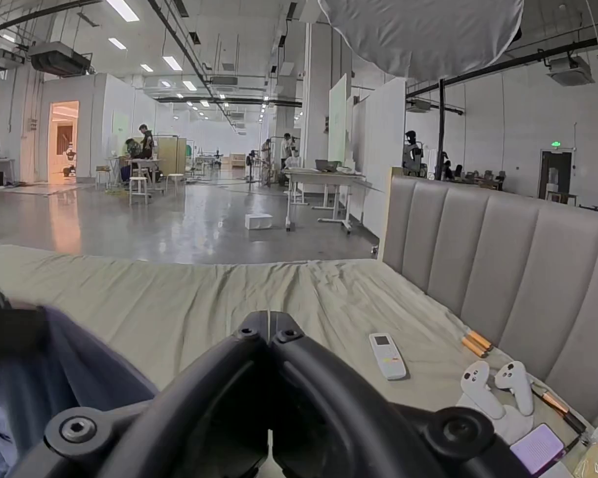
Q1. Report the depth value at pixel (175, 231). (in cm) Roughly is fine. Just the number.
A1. 302

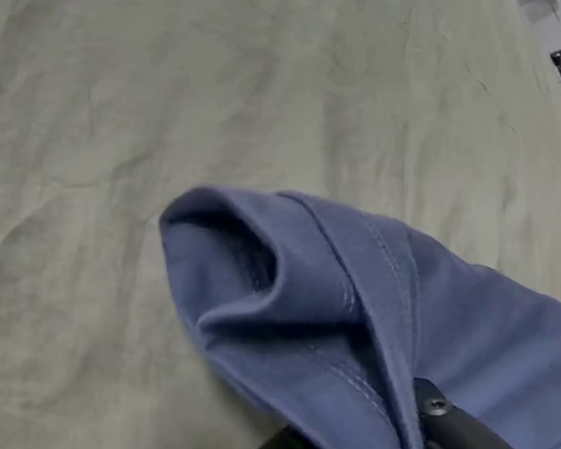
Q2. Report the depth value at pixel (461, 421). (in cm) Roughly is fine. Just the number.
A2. 7

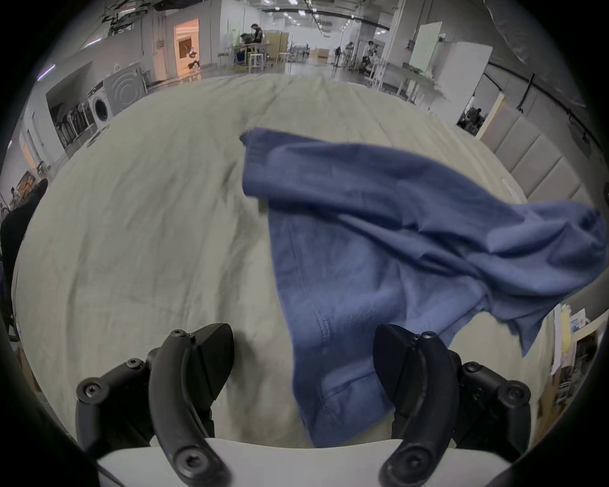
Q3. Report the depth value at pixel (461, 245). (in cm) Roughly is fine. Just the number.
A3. 14

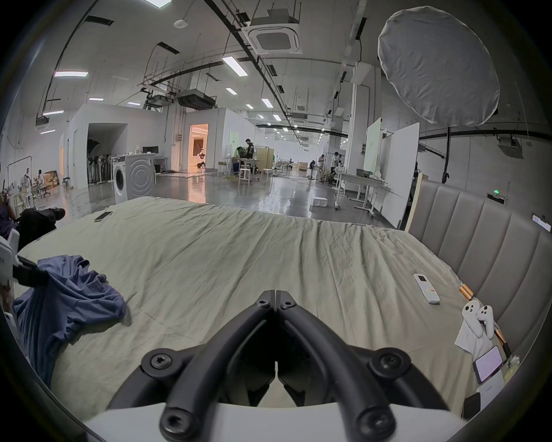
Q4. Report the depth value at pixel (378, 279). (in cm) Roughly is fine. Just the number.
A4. 43

